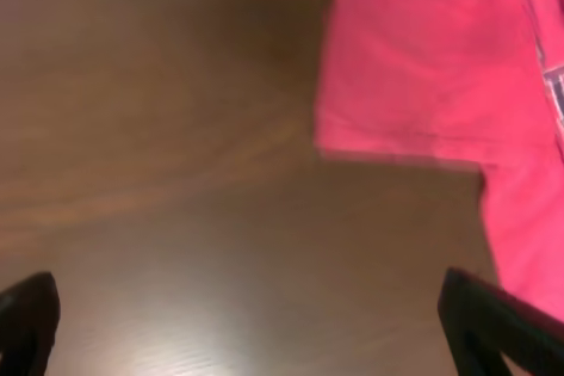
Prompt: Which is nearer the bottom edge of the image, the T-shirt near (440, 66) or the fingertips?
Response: the fingertips

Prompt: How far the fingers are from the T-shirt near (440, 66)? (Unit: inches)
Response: 12.1 inches

